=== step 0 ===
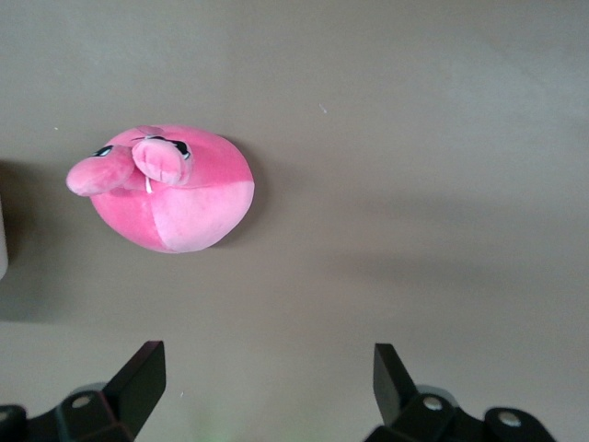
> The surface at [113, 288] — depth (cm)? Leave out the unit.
54.2
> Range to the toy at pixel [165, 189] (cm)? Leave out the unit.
35.5
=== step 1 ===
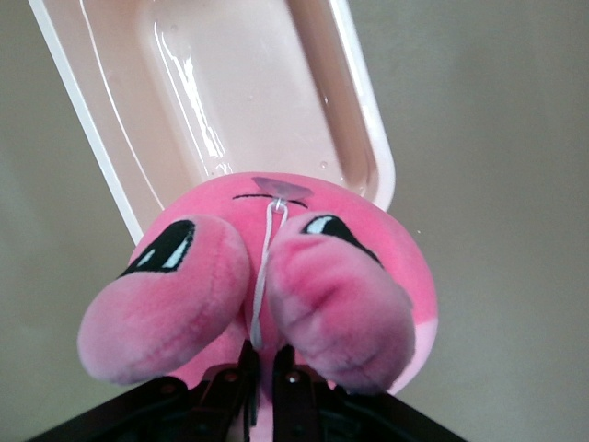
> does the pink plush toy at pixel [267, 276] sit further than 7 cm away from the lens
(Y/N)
Y
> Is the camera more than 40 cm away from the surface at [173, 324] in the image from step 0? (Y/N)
Y
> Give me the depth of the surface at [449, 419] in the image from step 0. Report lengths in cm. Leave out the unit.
9.8
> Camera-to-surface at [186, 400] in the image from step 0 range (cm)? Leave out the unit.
60.3
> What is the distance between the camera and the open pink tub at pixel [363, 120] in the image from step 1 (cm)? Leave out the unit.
29.3
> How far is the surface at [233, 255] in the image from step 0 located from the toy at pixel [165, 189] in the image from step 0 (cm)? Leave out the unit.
19.6
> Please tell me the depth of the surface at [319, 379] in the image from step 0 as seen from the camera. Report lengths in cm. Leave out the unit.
59.2
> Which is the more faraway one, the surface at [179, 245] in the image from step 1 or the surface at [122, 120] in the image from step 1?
surface at [122, 120] in the image from step 1
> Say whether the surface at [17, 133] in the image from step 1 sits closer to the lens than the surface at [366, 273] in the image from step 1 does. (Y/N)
N
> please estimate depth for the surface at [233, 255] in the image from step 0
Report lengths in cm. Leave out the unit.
52.8
